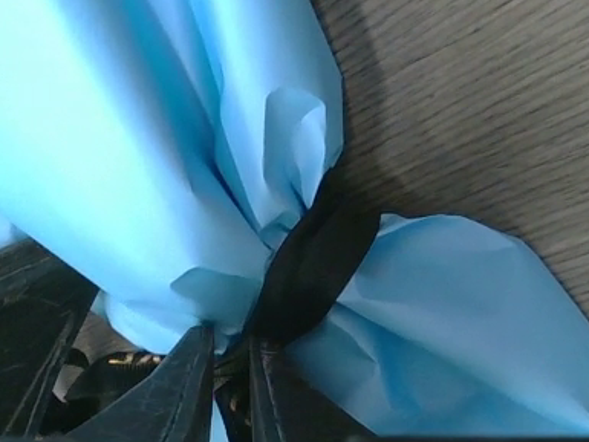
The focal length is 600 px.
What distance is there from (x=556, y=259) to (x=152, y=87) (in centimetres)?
9.7

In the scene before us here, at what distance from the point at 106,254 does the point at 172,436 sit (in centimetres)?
5.6

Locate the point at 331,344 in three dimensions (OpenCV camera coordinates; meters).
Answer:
(0.008, 0.029, 0.138)

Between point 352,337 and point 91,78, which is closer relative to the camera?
point 91,78

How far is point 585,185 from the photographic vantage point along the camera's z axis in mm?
135

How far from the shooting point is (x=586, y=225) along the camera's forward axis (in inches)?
5.39

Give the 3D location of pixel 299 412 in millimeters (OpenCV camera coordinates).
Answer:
(1, 30, 91)

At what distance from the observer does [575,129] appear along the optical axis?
0.440 ft

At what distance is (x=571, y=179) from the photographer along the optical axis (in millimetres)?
137

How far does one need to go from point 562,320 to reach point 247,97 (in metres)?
0.08

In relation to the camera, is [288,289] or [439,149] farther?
[439,149]

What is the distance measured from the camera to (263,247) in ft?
0.43

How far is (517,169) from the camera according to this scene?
14.2 centimetres

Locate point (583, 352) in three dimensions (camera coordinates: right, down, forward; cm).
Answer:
(6.3, 2.9, 13.4)

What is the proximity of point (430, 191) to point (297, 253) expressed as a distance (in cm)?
4.3

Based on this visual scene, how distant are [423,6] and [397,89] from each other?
19 mm

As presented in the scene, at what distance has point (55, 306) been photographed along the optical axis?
0.460 ft

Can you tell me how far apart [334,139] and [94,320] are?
13.9cm

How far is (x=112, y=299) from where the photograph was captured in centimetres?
14.8

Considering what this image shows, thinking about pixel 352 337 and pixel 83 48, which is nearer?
pixel 83 48

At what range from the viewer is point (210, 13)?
126 millimetres
